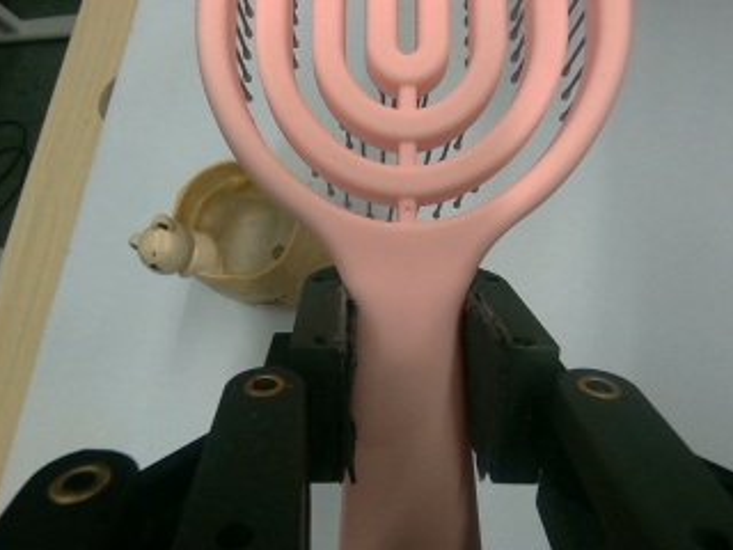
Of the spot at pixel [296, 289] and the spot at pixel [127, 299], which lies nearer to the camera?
The spot at pixel [296, 289]

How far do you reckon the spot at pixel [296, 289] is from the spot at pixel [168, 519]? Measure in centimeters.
Roughly 21.2 centimeters

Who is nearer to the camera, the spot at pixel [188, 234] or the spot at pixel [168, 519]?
The spot at pixel [168, 519]

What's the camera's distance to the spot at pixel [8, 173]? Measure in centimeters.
Roughly 144.6 centimeters

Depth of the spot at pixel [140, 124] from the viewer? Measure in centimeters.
Roughly 39.4 centimeters

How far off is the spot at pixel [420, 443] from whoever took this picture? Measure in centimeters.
Roughly 8.6 centimeters

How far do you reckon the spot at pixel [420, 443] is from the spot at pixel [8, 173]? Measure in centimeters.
Roughly 176.4 centimeters

